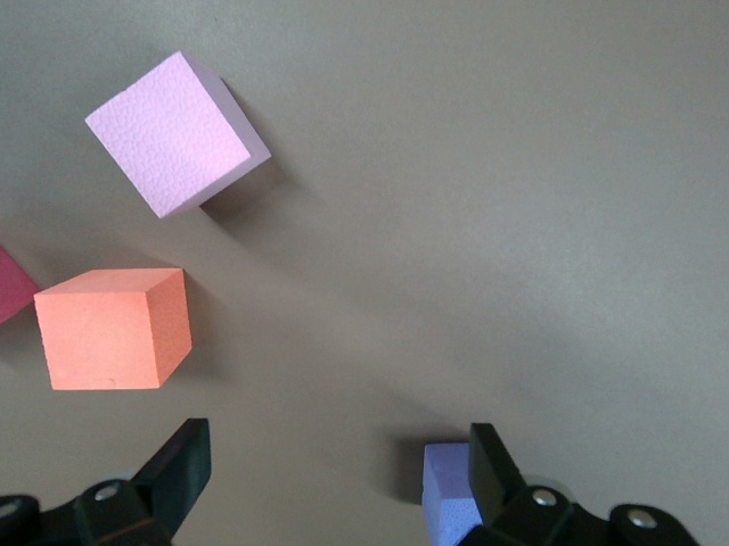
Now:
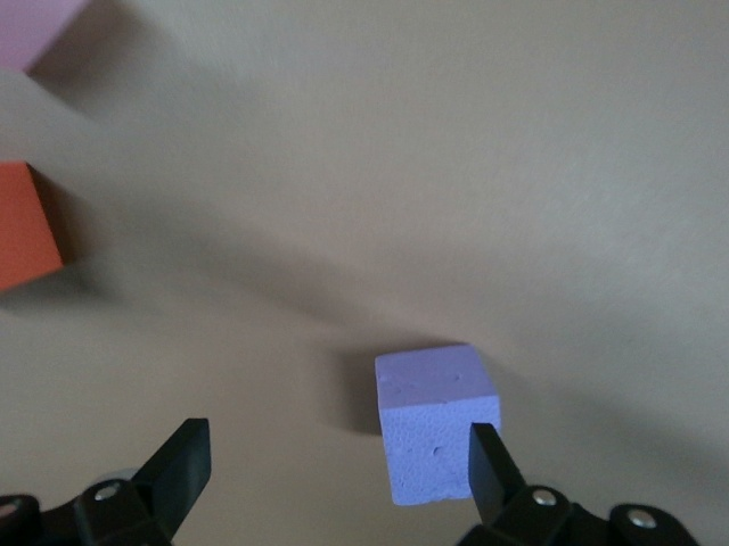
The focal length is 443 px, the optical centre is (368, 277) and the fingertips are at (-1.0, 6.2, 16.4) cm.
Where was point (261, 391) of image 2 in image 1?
[329, 461]
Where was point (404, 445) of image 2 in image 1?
[454, 525]
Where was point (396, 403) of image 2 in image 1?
[452, 494]
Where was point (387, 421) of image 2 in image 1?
[445, 507]
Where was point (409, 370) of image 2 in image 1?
[455, 461]
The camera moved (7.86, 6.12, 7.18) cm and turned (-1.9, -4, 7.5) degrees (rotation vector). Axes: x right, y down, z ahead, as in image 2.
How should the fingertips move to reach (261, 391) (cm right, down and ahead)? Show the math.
Match in image 1: (329, 461)
Lens distortion: small
With the camera's turn undone = (329, 461) rotated by (1.9, 4, -7.5) degrees = (383, 445)
Disparity in x = 383 - 261 = 122 px
Pixels from centre = 383 - 368 = 15 px
Depth = (focal length · move right - pixels from centre · move ahead) / disparity = (443 · 7.86 - 15 · 7.18) / 122 = (3481.98 - 107.7) / 122 = 3374.28 / 122 = 27.7 cm
Right of the camera = (x - centre x) · depth / focal length = (261 - 368) · 27.7 / 443 = -6.7 cm
Down from the camera = (y - centre y) · depth / focal length = (391 - 277) · 27.7 / 443 = 7.1 cm
From the fingertips = (right, down, depth) - fingertips = (-6.7, 7.1, 27.7) - (-1.0, 6.2, 16.4) = (-5.7, 0.9, 11.3) cm
Is that point where the fingertips would close? no
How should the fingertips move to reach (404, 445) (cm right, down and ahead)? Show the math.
Match in image 1: (454, 525)
Lens distortion: small
With the camera's turn undone = (454, 525) rotated by (1.9, 4, -7.5) degrees = (516, 495)
Disparity in x = 516 - 404 = 112 px
Pixels from centre = 516 - 368 = 148 px
Depth = (focal length · move right - pixels from centre · move ahead) / disparity = (443 · 7.86 - 148 · 7.18) / 112 = (3481.98 - 1062.64) / 112 = 2419.34 / 112 = 21.6 cm
Right of the camera = (x - centre x) · depth / focal length = (404 - 368) · 21.6 / 443 = 1.8 cm
Down from the camera = (y - centre y) · depth / focal length = (445 - 277) · 21.6 / 443 = 8.2 cm
From the fingertips = (right, down, depth) - fingertips = (1.8, 8.2, 21.6) - (-1.0, 6.2, 16.4) = (2.8, 2.0, 5.2) cm
Is that point where the fingertips would close? no
